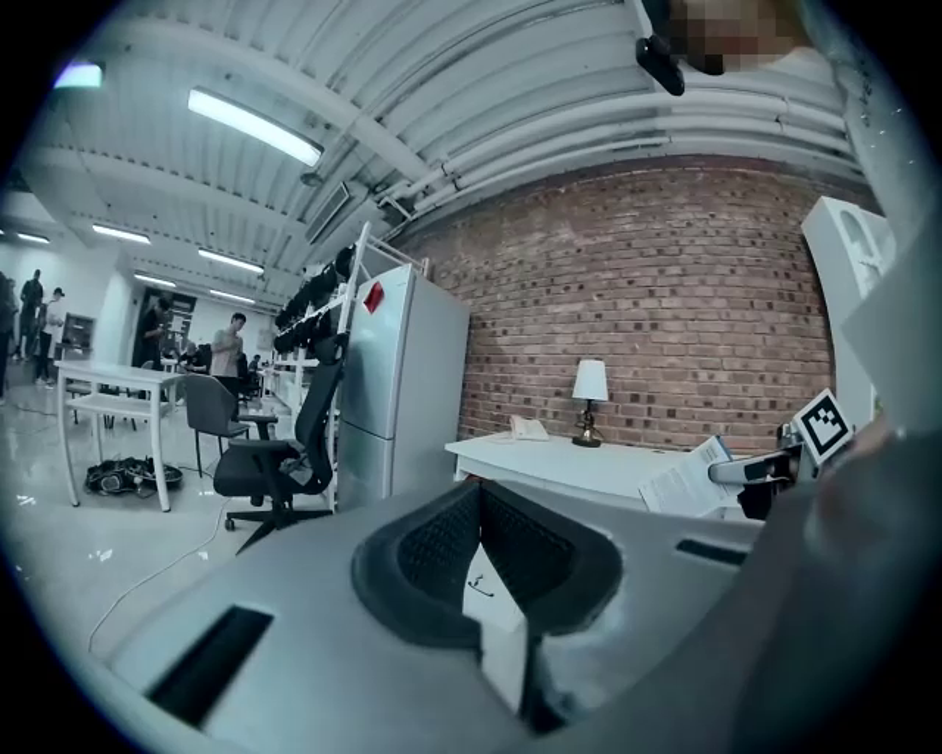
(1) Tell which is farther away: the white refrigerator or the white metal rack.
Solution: The white metal rack.
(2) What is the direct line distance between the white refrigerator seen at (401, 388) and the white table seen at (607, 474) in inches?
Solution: Approximately 34.4 inches.
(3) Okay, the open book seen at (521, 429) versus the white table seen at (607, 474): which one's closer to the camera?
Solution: The white table.
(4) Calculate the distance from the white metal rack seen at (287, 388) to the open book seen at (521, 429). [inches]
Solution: Approximately 93.3 inches.
